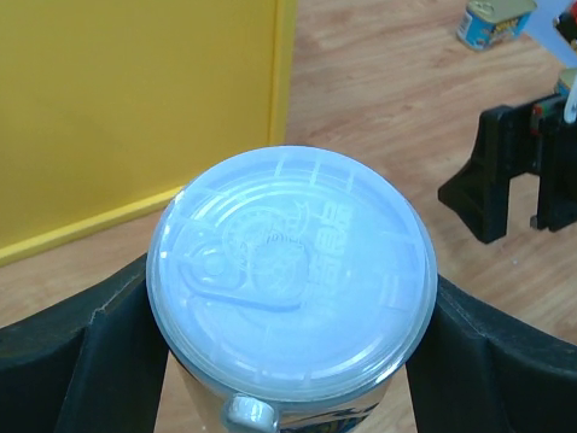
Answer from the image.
How much distance separates the camera from the spot at pixel <494, 88>, in centimetres? Format: JSON
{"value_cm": 60.2}

How far is the spot at pixel <507, 331> from me, looking through this camera, in centimetres? Format: JSON
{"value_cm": 8.7}

closest to cam between the spot at pixel <304, 31> and the spot at pixel <144, 182>? Format: JSON
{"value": "spot at pixel <144, 182>"}

Tell me the distance from the camera to the spot at pixel <400, 169>. [centimetres] Format: JSON
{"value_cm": 51.3}

How distant is the spot at pixel <315, 85> from the spot at pixel <144, 182>, in centimetres? Format: JSON
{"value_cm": 25.8}

Say the depth of the spot at pixel <385, 228>. [centimetres] Format: JSON
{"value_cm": 11.0}

How far is the spot at pixel <315, 85> from me, looking through this camera, in centimetres? Format: JSON
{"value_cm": 58.0}

Work out how far the spot at pixel <400, 169> is from the spot at pixel <385, 228>. [centimetres] Format: JSON
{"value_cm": 41.9}

